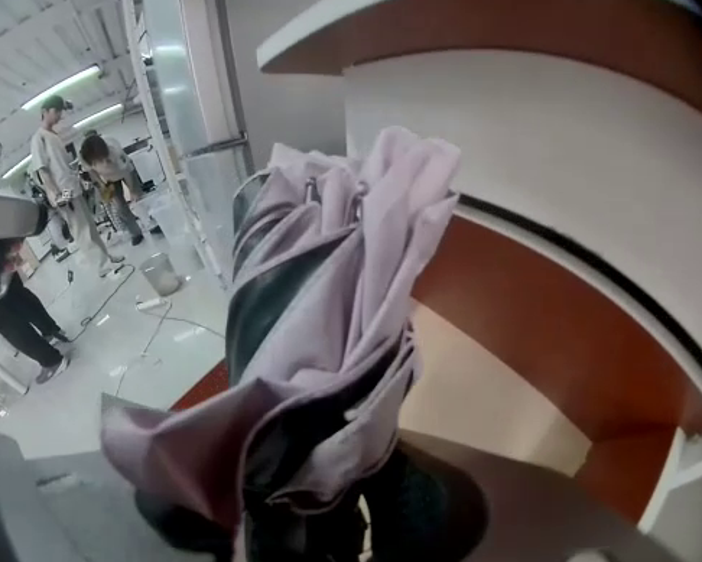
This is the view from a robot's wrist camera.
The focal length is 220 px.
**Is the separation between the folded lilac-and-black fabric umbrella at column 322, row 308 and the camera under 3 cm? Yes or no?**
No

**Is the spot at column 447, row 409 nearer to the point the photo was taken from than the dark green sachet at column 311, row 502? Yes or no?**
Dark green sachet not found

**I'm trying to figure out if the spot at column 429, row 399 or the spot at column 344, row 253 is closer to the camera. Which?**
The spot at column 344, row 253

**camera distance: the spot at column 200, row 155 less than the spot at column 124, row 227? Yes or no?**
Yes

